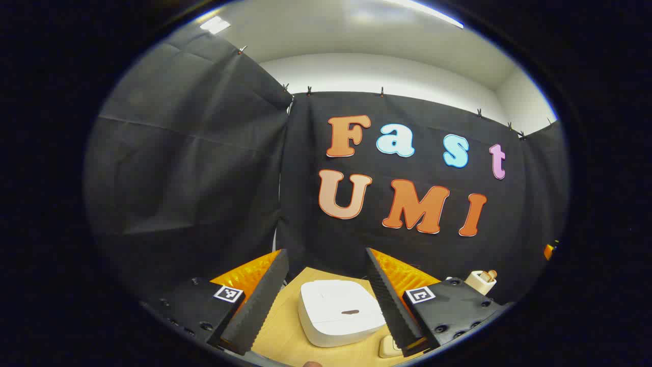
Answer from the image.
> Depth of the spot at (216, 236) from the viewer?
Approx. 0.63 m
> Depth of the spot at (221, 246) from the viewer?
Approx. 0.66 m
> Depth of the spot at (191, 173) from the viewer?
Approx. 0.50 m
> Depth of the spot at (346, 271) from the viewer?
Approx. 0.89 m
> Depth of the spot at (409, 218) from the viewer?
Approx. 0.79 m
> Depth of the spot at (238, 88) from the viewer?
Approx. 0.61 m
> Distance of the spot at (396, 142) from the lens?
Approx. 0.82 m
